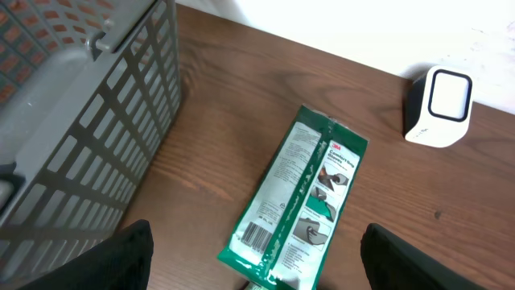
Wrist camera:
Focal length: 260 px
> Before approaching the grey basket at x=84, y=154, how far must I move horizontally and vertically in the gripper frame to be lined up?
141 mm to the left and 27 mm down
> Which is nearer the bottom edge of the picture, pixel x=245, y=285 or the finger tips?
Pixel x=245, y=285
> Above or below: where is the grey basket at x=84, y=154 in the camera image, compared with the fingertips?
Above
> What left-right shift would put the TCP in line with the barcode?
4 mm to the left
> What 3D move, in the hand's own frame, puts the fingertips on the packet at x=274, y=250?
22 mm to the right, 219 mm down and 190 mm forward
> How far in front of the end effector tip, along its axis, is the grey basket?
Approx. 114 mm
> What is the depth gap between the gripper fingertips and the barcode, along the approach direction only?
Approx. 204 mm
